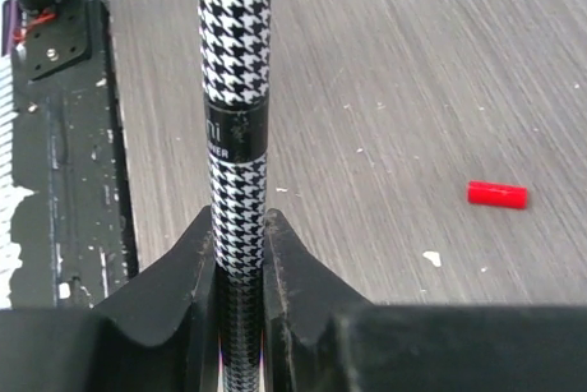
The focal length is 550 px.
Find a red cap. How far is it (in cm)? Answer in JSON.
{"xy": [488, 194], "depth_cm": 30.9}
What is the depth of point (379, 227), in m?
0.33
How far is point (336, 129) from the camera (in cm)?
37.2
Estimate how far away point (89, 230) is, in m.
0.42
